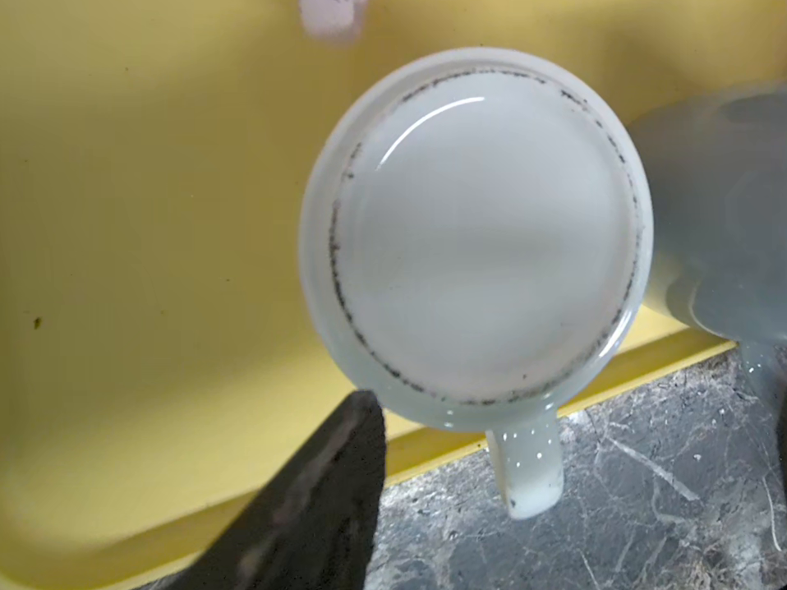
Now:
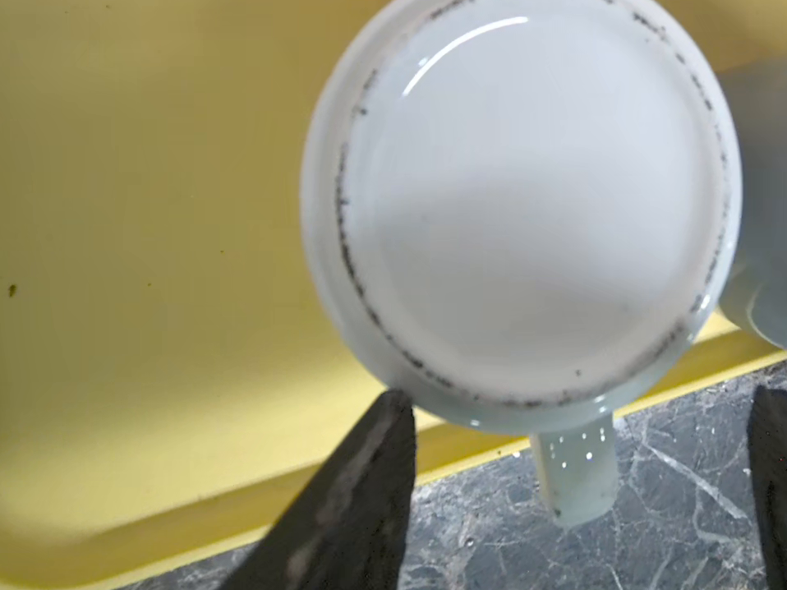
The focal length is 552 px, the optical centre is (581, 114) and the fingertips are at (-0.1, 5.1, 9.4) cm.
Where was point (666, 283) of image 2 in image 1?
[593, 301]
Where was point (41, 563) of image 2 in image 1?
[63, 570]
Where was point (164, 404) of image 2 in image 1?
[174, 420]
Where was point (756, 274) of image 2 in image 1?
[694, 272]
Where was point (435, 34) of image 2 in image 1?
[407, 112]
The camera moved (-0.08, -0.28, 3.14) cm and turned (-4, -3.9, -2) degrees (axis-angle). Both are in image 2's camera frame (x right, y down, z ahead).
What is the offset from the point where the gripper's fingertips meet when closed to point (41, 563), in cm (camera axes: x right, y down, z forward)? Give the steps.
In image 1: (63, 570)
Lens distortion: small
Without the rotation = (63, 570) rotated by (4, 3.9, 2) degrees = (139, 470)
Parallax in x = 139 - 41 = 98 px
Pixels from centre = 139 - 581 = -442 px
Depth = (focal length · move right - pixels from centre · move ahead) / parallax = (552 · (-0.08) - (-442) · 3.14) / 98 = (-44.16 - (-1387.88)) / 98 = 1343.72 / 98 = 13.7 cm
Right of the camera ≈ -13.4 cm
Down from the camera ≈ 10.4 cm
From the fingertips = (right, down, depth) - fingertips = (-13.4, 10.4, 13.7) - (-0.1, 5.1, 9.4) = (-13.3, 5.3, 4.3) cm
Is that point where the fingertips would close? no
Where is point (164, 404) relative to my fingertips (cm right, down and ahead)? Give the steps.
In image 1: (174, 420)
Lens distortion: small
Without the rotation = (174, 420) rotated by (4, 3.9, 2) degrees = (233, 347)
Parallax in x = 233 - 164 = 69 px
Pixels from centre = 233 - 581 = -348 px
Depth = (focal length · move right - pixels from centre · move ahead) / parallax = (552 · (-0.08) - (-348) · 3.14) / 69 = (-44.16 - (-1092.72)) / 69 = 1048.56 / 69 = 15.2 cm
Right of the camera ≈ -11.5 cm
Down from the camera ≈ 7.5 cm
From the fingertips = (right, down, depth) - fingertips = (-11.5, 7.5, 15.2) - (-0.1, 5.1, 9.4) = (-11.4, 2.4, 5.8) cm
Is that point where the fingertips would close? no
